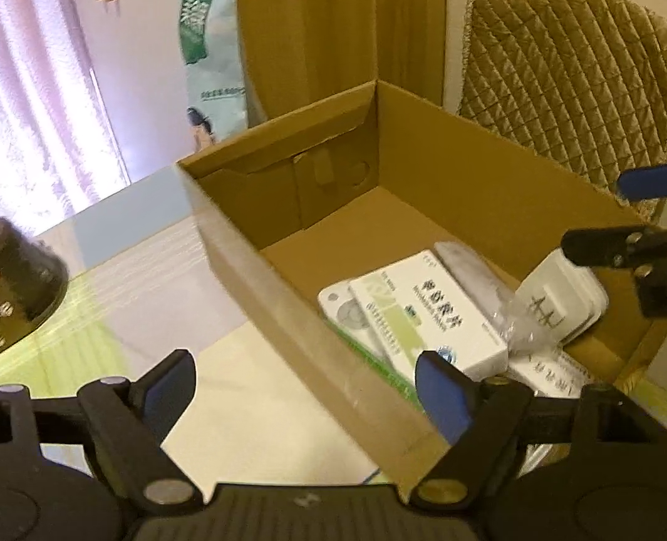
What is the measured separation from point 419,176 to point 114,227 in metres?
0.337

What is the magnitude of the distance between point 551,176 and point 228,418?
29.6 cm

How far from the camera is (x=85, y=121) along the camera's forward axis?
1164 mm

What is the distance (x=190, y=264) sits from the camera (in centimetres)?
44.1

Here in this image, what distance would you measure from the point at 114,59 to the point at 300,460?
949mm

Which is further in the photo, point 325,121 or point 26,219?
point 26,219

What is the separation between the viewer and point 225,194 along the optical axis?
0.382 m

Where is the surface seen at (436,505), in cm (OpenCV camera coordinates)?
(1.5, 3.4, 6.0)

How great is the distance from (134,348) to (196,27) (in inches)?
11.47

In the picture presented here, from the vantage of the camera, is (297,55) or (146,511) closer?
(146,511)

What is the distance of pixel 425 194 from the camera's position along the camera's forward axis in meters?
0.452

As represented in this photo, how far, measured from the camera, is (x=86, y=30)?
3.145ft

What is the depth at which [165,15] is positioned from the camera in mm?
579

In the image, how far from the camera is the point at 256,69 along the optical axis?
1.927 ft

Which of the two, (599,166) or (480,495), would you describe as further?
(599,166)

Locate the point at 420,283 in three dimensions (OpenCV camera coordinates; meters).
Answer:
(0.064, 0.009, 0.340)

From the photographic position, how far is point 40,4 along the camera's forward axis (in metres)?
0.882
